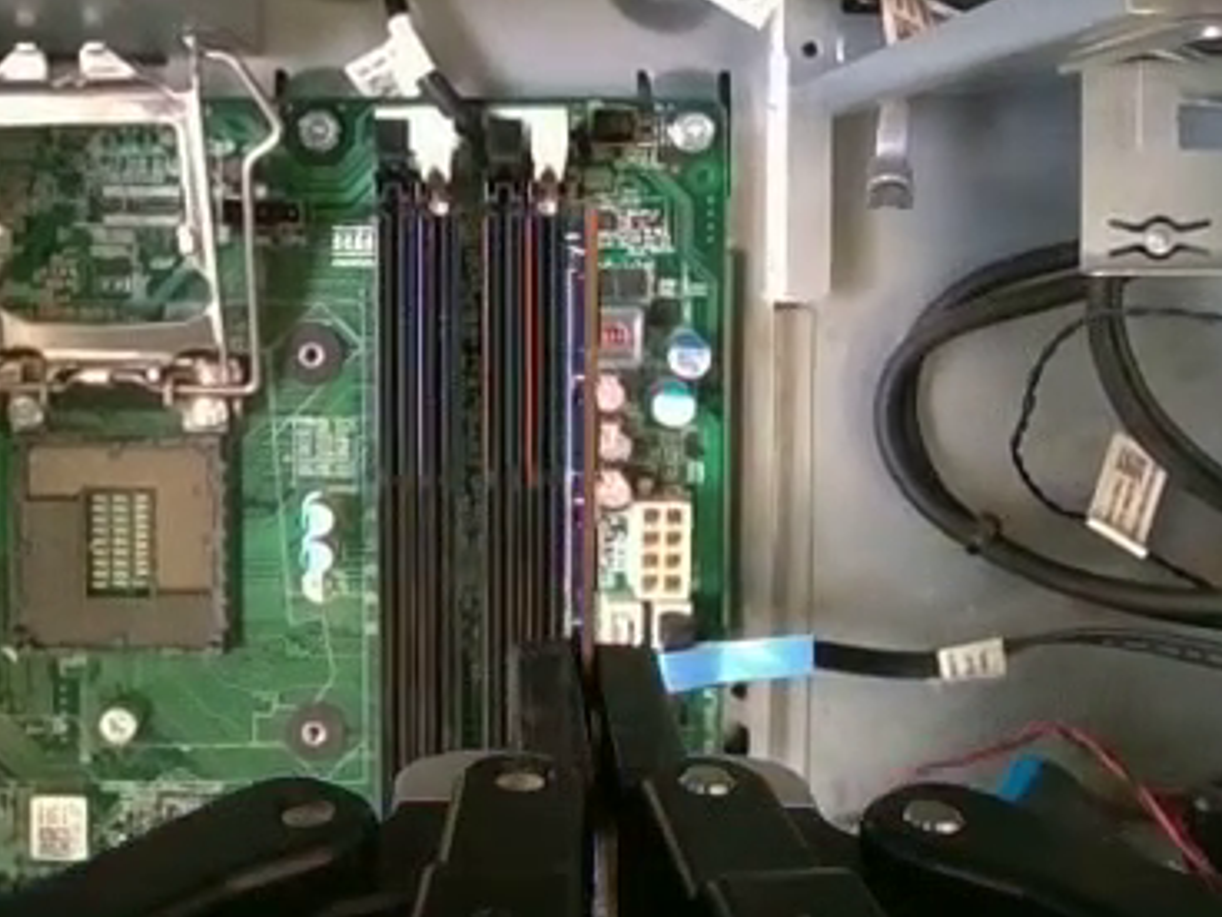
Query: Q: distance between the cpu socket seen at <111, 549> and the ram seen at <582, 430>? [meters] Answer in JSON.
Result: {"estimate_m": 0.095}
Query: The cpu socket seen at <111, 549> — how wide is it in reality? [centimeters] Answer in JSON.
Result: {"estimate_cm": 4.1}
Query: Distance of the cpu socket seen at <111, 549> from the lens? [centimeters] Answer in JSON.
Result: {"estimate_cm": 25.6}
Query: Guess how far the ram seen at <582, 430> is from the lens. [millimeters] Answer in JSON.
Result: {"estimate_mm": 248}
